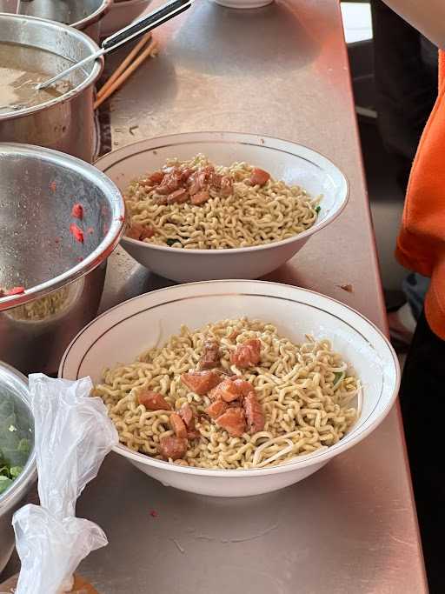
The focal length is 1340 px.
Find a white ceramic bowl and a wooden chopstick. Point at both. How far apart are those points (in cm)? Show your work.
White ceramic bowl: pixel (234, 303), depth ≈ 90.3 cm
Wooden chopstick: pixel (127, 73), depth ≈ 133.9 cm
Difference in the image plane ≈ 24.9 cm
Depth difference = 133.9 - 90.3 = 43.6 cm
Total distance = √(difference in the image plane² + depth difference²) = √(24.9² + 43.6²) = 50.2 cm
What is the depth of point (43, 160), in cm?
90.1
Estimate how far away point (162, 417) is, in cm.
81.3
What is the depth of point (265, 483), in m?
0.770
